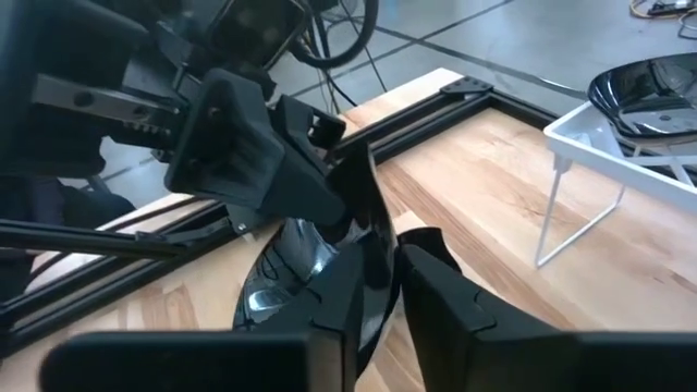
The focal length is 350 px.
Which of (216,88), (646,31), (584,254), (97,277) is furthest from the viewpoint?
(646,31)

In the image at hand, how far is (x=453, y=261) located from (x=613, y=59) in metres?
2.40

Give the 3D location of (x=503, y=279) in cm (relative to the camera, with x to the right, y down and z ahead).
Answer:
(14.7, 7.7, 33.2)

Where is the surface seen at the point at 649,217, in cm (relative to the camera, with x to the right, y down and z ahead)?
(29.8, 1.9, 34.5)

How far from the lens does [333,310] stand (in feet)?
0.21

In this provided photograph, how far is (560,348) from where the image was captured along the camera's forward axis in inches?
1.51

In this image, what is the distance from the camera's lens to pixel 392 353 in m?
0.30

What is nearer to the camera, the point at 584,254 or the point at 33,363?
the point at 584,254

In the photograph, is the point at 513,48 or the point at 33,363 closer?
the point at 33,363

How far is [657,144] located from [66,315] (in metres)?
0.58

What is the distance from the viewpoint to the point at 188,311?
388 mm

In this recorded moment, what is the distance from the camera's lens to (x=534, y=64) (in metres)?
2.19

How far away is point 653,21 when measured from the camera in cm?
224.4

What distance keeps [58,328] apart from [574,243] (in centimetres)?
58.0

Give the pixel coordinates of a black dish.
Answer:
[316,267]

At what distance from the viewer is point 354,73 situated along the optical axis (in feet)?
8.89

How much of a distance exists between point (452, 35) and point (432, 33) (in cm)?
20.6

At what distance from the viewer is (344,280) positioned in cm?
7.9
